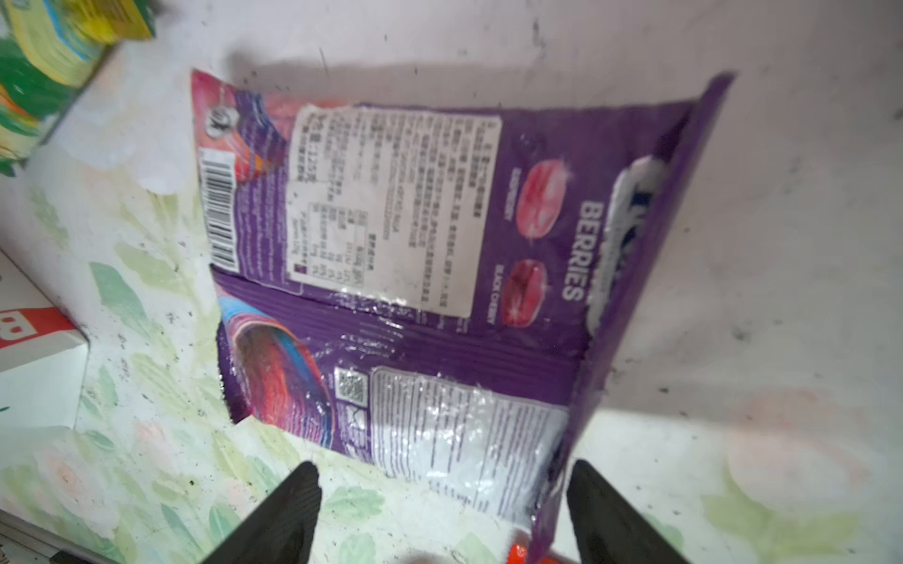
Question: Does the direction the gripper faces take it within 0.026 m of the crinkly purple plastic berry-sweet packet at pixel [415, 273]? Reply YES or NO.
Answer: NO

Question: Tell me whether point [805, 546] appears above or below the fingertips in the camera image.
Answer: below

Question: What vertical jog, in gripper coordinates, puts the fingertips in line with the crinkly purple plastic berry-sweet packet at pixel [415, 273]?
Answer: up 0.056 m

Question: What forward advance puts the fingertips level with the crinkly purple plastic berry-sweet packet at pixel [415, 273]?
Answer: 0.015 m

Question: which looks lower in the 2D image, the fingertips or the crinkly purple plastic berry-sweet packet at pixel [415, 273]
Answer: the fingertips

